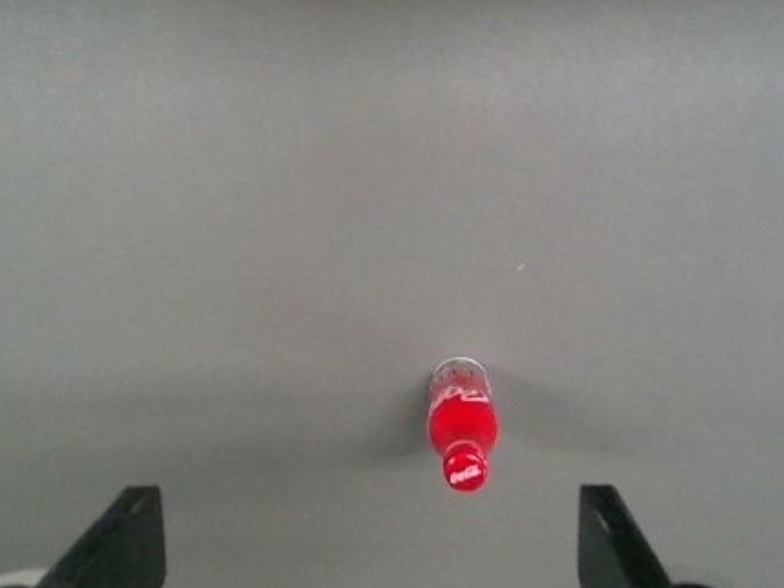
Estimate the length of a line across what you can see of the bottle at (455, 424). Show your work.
Physical span: about 5.1 cm
Opposite edges: (429, 424), (497, 424)
Span in the image = 497 - 429 = 68 px
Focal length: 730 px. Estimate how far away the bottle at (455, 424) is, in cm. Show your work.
Depth = focal length * physical span / span in the image = 730 * 5.1 / 68 = 54.7 cm
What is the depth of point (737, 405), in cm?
63.7
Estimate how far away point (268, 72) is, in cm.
60.7
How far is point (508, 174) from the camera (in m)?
0.615
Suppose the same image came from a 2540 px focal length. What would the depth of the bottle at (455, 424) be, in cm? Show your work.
Depth = focal length * physical span / span in the image = 2540 * 5.1 / 68 = 190.5 cm
